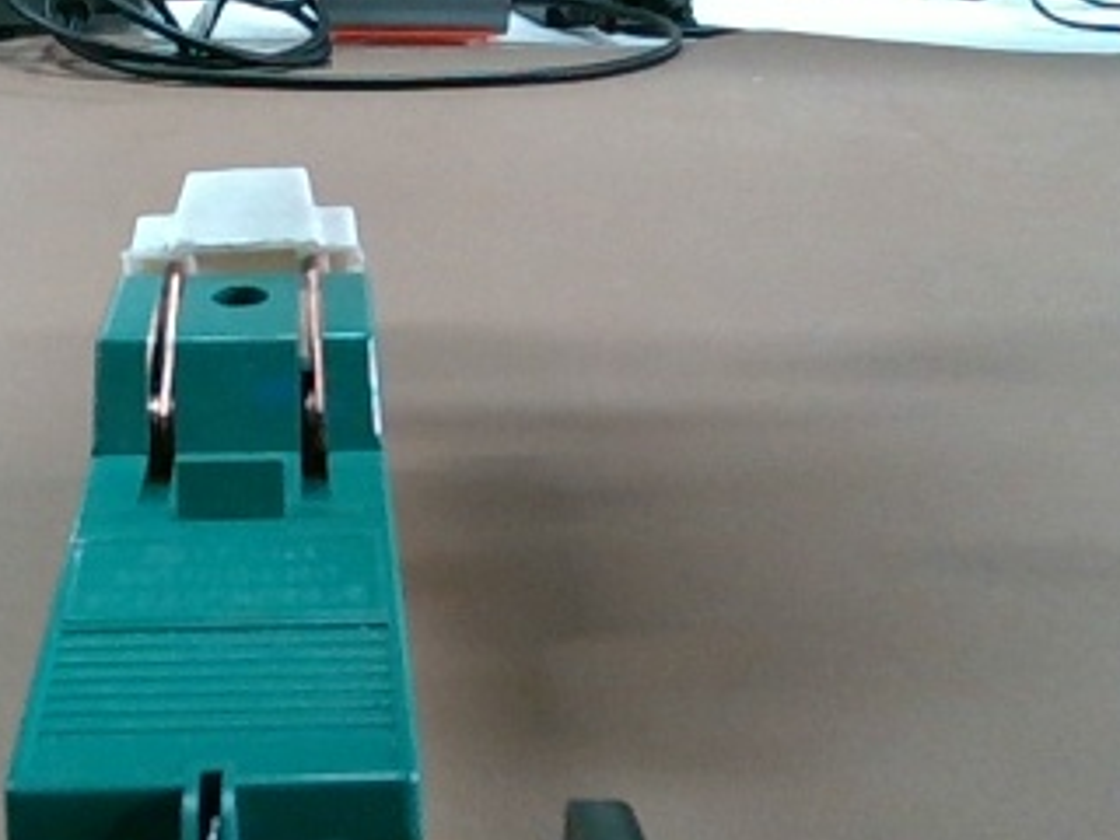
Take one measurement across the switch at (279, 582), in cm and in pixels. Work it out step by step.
True span ≈ 4.2 cm
Edge pixels: (59, 595), (401, 576)
Span in pixels = √((401 − 59)² + (595 − 576)²) = 343 px
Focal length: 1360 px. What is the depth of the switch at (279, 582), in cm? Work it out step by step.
Depth = focal length × true span / span in pixels = 1360 × 4.2 / 343 = 16.7 cm
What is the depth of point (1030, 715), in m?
0.193
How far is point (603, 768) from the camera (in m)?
0.183
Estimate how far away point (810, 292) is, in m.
0.347
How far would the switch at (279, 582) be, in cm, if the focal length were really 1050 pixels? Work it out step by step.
Depth = focal length × true span / span in pixels = 1050 × 4.2 / 343 = 12.9 cm
